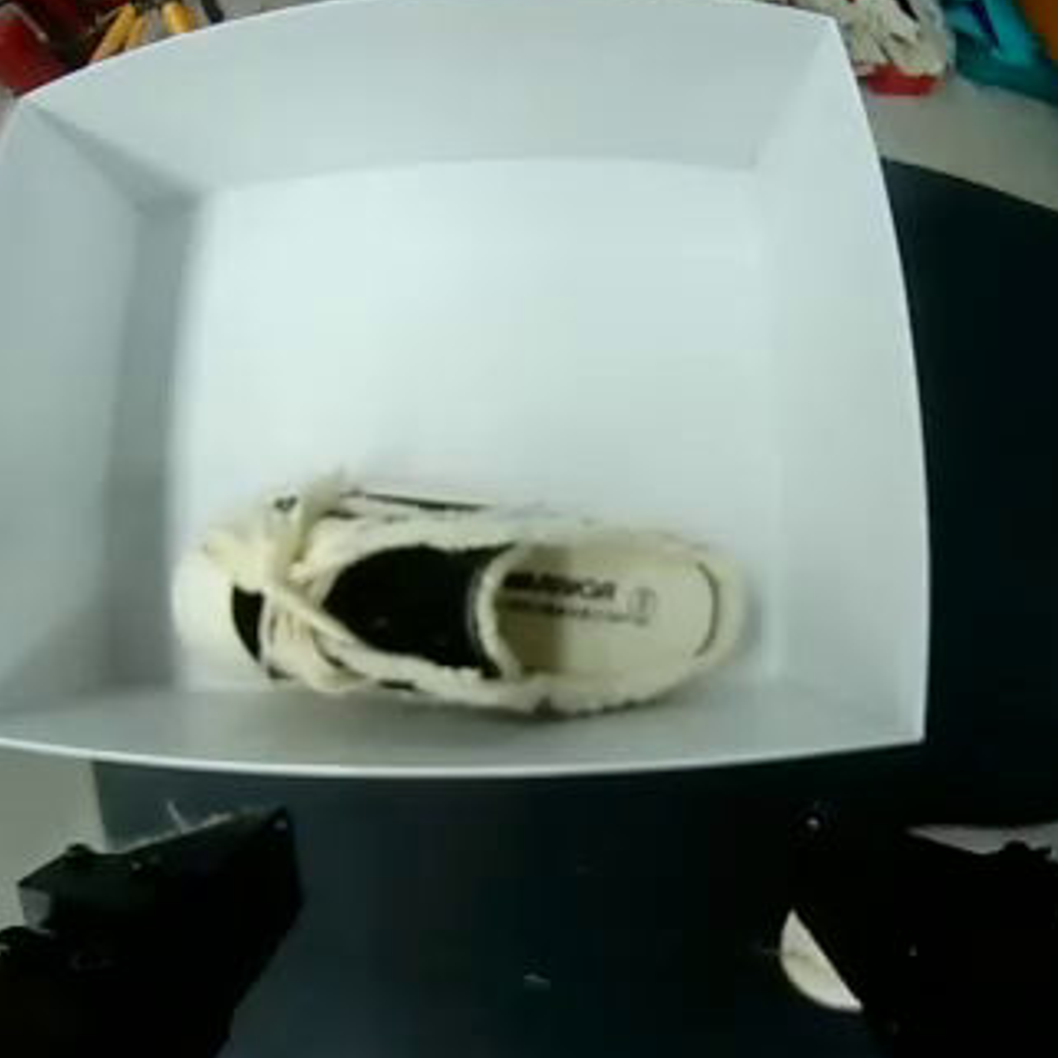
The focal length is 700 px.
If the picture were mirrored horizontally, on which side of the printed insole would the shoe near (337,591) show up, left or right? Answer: right
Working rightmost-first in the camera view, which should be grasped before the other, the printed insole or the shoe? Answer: the printed insole
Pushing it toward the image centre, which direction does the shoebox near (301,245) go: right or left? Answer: right
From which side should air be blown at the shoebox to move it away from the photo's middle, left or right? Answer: right
